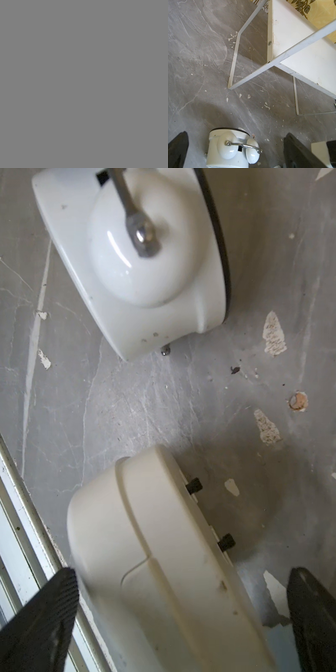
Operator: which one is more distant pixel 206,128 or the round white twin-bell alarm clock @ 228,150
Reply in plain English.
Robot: It would be pixel 206,128.
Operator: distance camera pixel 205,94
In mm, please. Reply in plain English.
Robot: It's 253 mm away.
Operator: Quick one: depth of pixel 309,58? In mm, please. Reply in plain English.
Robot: I'd say 256 mm.
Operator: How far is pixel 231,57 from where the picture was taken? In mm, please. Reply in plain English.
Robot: That's 334 mm.
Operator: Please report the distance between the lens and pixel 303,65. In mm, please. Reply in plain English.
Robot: I'd say 229 mm.
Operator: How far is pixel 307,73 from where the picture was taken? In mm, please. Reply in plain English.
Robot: 229 mm, roughly.
